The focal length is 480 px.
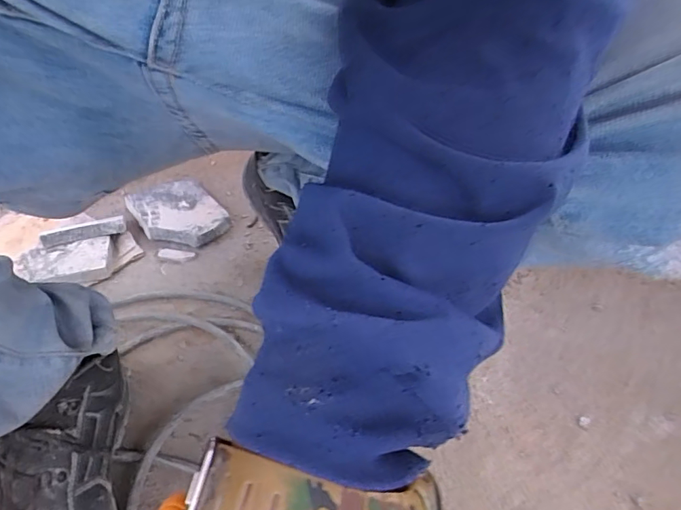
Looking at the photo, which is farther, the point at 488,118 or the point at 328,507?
the point at 488,118

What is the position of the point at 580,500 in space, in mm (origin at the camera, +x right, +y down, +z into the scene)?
(198, 205, 422)

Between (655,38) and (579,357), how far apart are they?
42.3cm

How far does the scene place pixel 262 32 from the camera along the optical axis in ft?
0.651

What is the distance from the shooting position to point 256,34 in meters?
0.198

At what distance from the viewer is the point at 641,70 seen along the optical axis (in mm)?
189

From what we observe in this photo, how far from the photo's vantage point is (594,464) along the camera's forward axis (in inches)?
17.46

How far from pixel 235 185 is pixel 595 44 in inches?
26.89

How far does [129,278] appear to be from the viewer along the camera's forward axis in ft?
2.059

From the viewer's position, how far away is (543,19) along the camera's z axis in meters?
0.146

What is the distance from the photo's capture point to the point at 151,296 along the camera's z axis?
0.594 meters

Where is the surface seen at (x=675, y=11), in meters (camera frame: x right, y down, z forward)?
(0.122, -0.089, 0.188)

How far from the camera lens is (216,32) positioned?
7.62 inches

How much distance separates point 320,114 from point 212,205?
527 mm

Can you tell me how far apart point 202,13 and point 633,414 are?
0.510m

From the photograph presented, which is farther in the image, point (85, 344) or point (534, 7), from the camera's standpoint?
point (85, 344)

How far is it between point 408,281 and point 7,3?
0.580 feet

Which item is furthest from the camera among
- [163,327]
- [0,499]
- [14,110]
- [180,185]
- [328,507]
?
[180,185]

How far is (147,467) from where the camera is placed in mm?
415

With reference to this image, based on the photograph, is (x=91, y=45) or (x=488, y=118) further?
(x=91, y=45)

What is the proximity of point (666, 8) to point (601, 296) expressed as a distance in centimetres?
46.1

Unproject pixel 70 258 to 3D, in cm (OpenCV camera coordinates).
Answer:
(-37.6, 0.4, 63.0)

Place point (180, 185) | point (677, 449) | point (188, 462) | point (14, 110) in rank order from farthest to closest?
point (180, 185), point (677, 449), point (188, 462), point (14, 110)
